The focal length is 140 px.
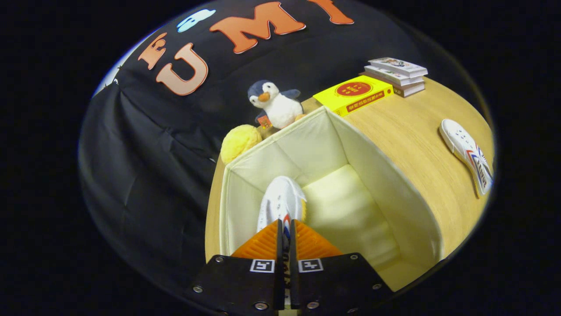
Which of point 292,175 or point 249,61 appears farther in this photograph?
point 249,61

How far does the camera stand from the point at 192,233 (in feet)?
1.97

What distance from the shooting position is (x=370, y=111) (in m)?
0.36

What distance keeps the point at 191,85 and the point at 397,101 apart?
88.6cm

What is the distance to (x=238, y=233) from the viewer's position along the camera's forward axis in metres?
0.16

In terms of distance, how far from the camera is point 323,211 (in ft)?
0.82

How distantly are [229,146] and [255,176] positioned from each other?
0.827 feet

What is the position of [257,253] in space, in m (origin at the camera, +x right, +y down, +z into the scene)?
(-0.020, 0.075, 0.084)

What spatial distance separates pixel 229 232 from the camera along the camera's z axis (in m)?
0.15

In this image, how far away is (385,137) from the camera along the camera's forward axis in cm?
28.3

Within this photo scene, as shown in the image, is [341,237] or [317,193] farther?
[317,193]

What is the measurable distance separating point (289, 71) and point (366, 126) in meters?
0.46

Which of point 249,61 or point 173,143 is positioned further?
point 173,143

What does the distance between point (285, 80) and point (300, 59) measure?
0.15m

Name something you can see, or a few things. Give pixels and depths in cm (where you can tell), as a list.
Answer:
- yellow fluffy ball (240, 141): 43.3 cm
- white shoe (279, 202)
- plush penguin (275, 105): 42.2 cm
- open cream fabric storage box (394, 184)
- yellow flat box (355, 93): 38.0 cm
- wooden table (417, 136)

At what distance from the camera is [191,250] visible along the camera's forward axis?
1.676 ft

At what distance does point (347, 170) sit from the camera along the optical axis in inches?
11.07

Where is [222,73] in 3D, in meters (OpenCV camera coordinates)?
(-0.294, -0.484, 0.494)
